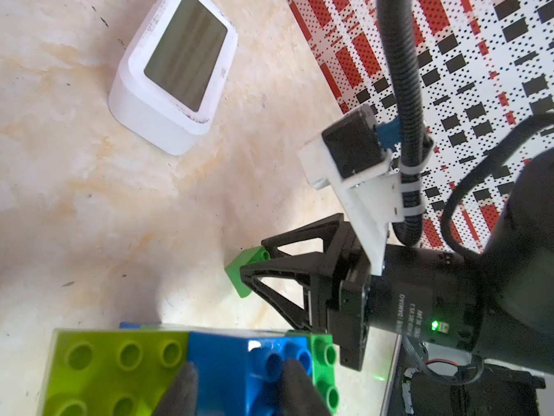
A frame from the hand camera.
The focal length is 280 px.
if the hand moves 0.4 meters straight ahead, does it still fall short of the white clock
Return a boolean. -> False
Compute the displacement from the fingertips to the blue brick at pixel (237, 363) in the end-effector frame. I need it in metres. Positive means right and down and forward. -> 0.000, -0.007, 0.000
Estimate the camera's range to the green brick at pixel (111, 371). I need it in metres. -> 0.094
